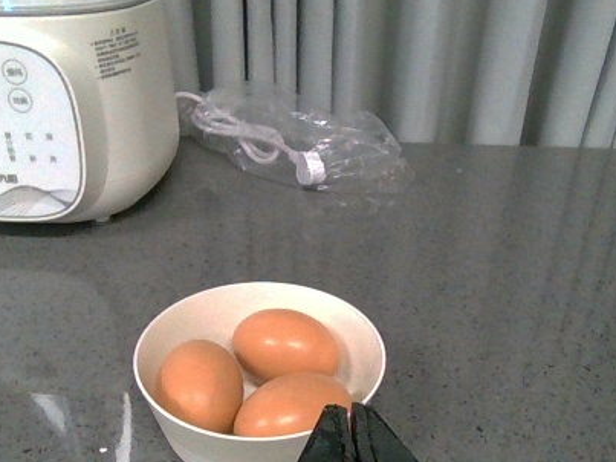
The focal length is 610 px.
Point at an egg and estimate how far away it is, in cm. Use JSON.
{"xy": [199, 378], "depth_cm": 27.9}
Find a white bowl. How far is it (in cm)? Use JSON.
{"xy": [210, 315], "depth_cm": 33.0}
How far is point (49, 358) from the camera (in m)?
0.357
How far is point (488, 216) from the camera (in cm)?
53.2
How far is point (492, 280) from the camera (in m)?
0.440
